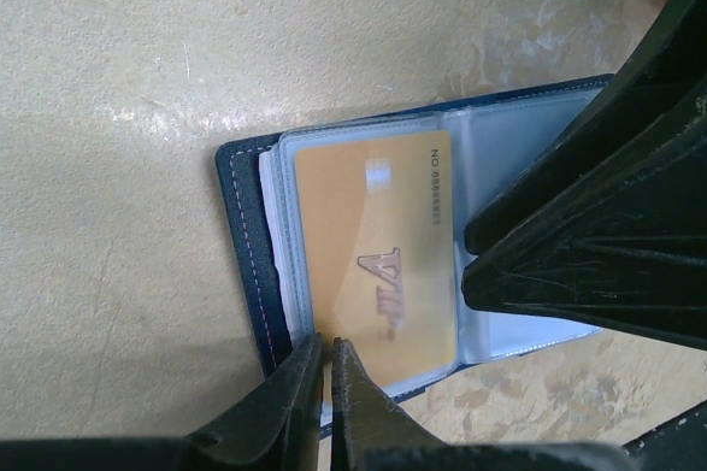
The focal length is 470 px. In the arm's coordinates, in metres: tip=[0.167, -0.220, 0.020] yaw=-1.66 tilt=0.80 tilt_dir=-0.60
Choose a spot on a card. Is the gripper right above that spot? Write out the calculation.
Card: at (375, 196)
Where the gripper would land: (312, 338)
Error right in the image: about 0.016 m
Error up in the image: about 0.047 m
Image right, in the arm's axes = (cos(yaw), sin(yaw)) = (cos(-1.66), sin(-1.66)) = (-0.089, -0.996)
Image up, in the arm's axes = (-sin(yaw), cos(yaw)) = (0.996, -0.089)
Move = error right * image right + error up * image up = 0.016 * (-0.089, -0.996) + 0.047 * (0.996, -0.089) = (0.045, -0.020) m
New position = tip + move = (0.167, -0.220) + (0.045, -0.020) = (0.212, -0.240) m
Length of the move = sqrt(0.045^2 + (-0.020)^2) = 0.049 m
Lined up (within 0.02 m)? 0.049 >= 0.02, so no
